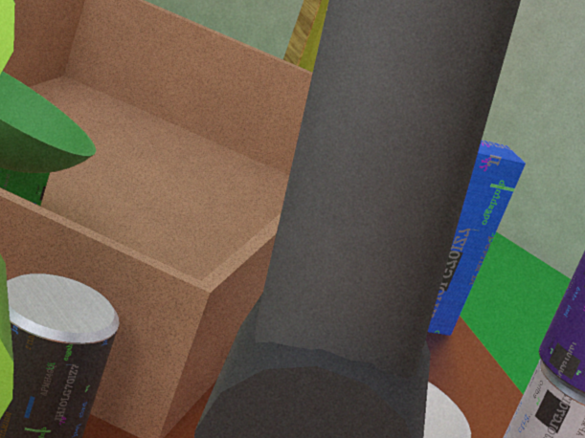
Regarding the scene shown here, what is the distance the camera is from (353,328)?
0.574m

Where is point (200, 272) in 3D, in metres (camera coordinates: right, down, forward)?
(-0.080, 0.047, 1.091)

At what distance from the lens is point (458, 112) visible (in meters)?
0.542

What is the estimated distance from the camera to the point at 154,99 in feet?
4.646

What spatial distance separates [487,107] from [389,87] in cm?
5.6

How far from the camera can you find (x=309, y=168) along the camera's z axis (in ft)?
1.859

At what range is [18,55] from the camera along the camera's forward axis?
131.2 cm

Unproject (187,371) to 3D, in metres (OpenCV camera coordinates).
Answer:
(-0.070, 0.101, 0.828)

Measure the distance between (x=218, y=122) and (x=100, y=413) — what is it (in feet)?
2.000

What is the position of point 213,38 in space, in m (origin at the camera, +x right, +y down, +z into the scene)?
(-0.087, -0.199, 1.374)

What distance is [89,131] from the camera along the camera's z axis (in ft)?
4.293

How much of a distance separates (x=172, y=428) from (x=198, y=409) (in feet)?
0.122

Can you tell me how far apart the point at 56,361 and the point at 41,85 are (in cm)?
72.7

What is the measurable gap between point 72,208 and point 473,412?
39.9cm

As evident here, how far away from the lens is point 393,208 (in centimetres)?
55.2

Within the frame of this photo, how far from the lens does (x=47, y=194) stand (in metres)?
1.132

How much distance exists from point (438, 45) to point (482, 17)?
0.022 metres

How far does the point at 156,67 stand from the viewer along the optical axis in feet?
4.608
